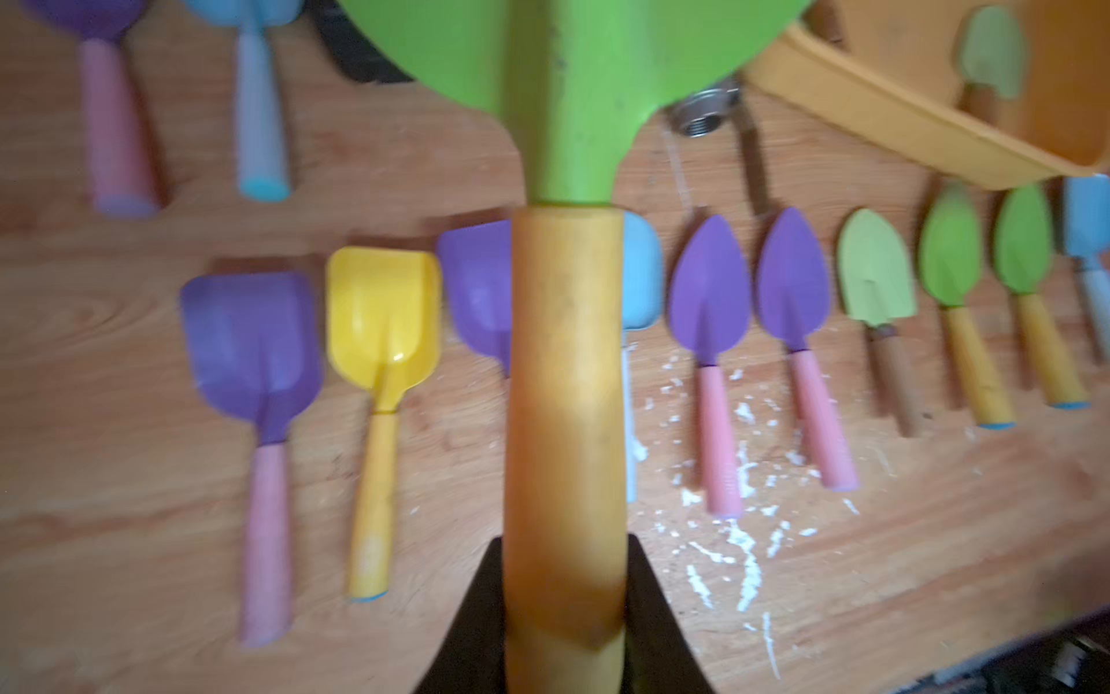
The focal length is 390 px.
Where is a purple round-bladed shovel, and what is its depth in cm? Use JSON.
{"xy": [711, 283], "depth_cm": 31.6}
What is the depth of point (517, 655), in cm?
7.1
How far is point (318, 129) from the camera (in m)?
0.272
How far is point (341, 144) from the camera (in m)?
0.274
